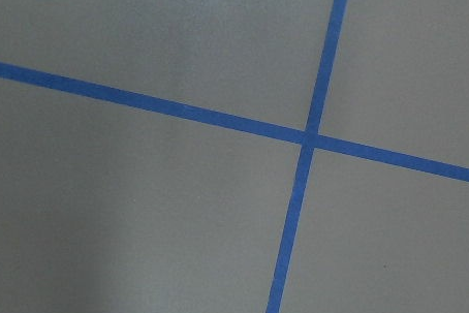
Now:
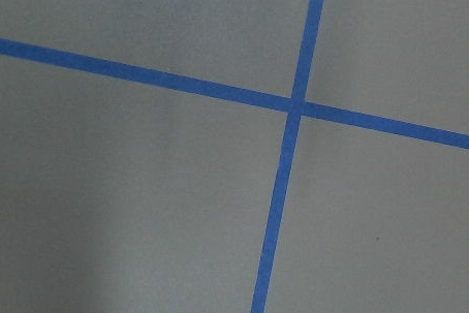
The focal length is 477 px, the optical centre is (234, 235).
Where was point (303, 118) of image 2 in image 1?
[316, 150]
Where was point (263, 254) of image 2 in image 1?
[274, 277]
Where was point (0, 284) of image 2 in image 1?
[24, 300]
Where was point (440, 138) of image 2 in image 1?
[445, 172]
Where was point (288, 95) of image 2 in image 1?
[302, 128]
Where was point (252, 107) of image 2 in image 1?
[268, 139]
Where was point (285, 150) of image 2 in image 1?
[298, 179]
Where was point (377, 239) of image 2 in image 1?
[383, 265]
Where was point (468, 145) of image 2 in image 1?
out of view
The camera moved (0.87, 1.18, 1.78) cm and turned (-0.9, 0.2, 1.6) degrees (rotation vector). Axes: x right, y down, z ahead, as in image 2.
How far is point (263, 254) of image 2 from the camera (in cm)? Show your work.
Match in image 1: (274, 277)
Lens distortion: small
Corrected for the turn = (274, 277) rotated by (0.9, -0.2, -1.6) degrees = (273, 268)
Disparity in y = 268 - 254 = 14 px
Pixels from centre = 268 - 235 = 33 px
Depth = (focal length × move down - pixels from centre × move ahead) / disparity = (477 × 1.18 - 33 × 1.78) / 14 = (562.86 - 58.74) / 14 = 504.12 / 14 = 36.0 cm
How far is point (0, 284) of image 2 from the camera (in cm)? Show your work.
Match in image 1: (24, 300)
Lens distortion: small
Corrected for the turn = (24, 300) rotated by (0.9, -0.2, -1.6) degrees = (24, 298)
Disparity in x = 24 - 0 = 24 px
Pixels from centre = 24 - 234 = -210 px
Depth = (focal length × move right - pixels from centre × move ahead) / disparity = (477 × 0.87 - (-210) × 1.78) / 24 = (414.99 - (-373.8)) / 24 = 788.79 / 24 = 32.9 cm
